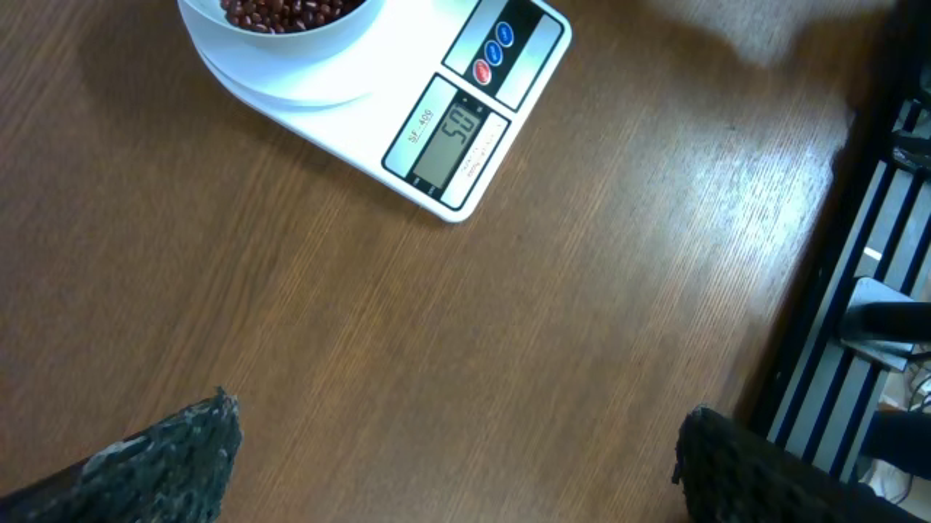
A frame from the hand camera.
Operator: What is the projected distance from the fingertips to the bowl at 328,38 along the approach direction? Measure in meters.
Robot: 0.188 meters
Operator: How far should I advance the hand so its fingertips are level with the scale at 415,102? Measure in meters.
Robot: 0.227 meters
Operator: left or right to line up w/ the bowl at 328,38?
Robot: left
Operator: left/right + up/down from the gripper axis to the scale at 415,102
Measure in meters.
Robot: left by 0.031 meters, then up by 0.034 meters
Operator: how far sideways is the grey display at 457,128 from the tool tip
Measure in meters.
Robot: left by 0.005 meters
